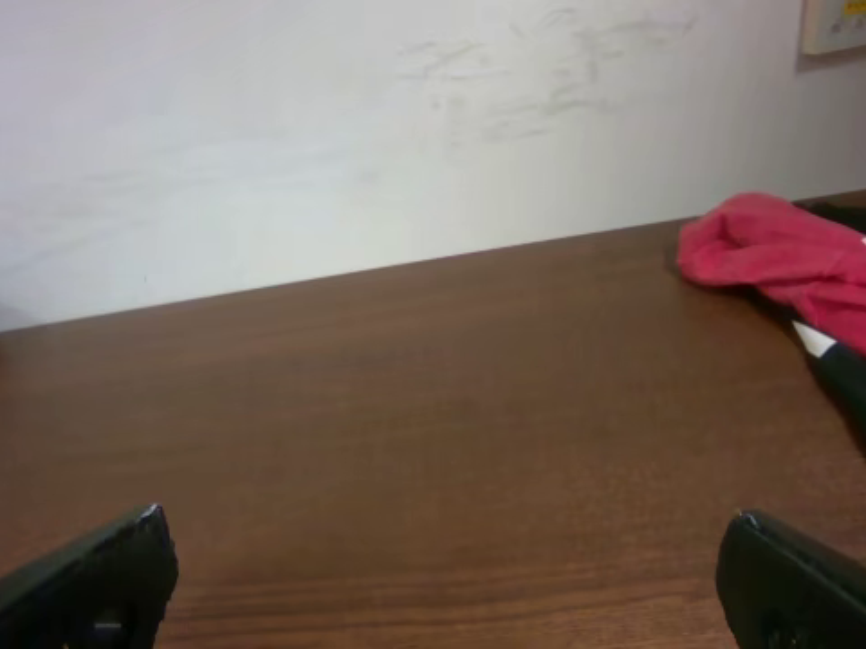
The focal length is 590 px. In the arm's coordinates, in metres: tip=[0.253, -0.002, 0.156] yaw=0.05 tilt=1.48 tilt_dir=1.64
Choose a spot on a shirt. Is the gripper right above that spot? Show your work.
Shirt: at (848, 287)
Going straight down, the gripper lands: below the picture
Gap right in the picture ≈ 0.240 m
Gap up in the picture ≈ 0.279 m
Picture right, in the arm's axes = (cos(yaw), sin(yaw)) = (cos(0.05), sin(0.05)) = (0.999, 0.050)
Picture up, in the arm's axes = (-sin(yaw), cos(yaw)) = (-0.050, 0.999)
Move = gap right * picture right + gap up * picture up = 0.240 * (0.999, 0.050) + 0.279 * (-0.050, 0.999) = (0.226, 0.291) m
Target = tip + move = (0.253, -0.002) + (0.226, 0.291) = (0.479, 0.289) m
Length of the move = sqrt(0.226^2 + 0.291^2) = 0.368 m
Lined up (within 0.02 m)? 0.368 >= 0.02, so no
